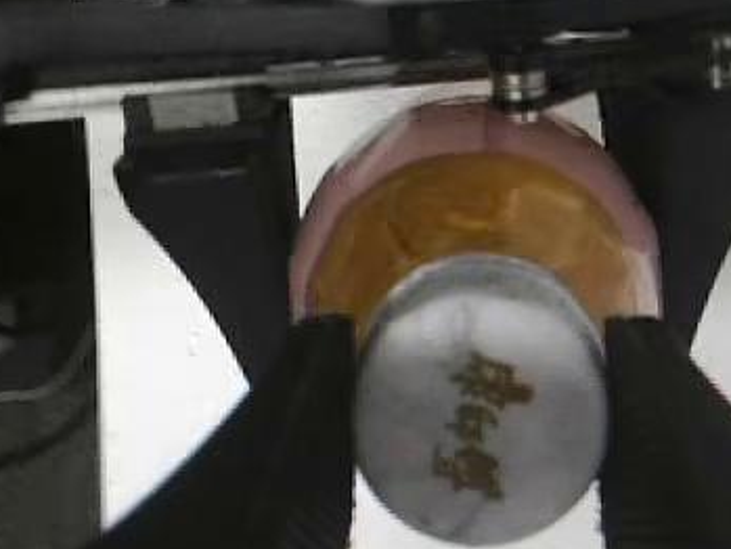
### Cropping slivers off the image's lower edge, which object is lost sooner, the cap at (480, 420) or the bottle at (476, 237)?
the cap

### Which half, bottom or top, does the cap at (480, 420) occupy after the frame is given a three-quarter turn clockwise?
top

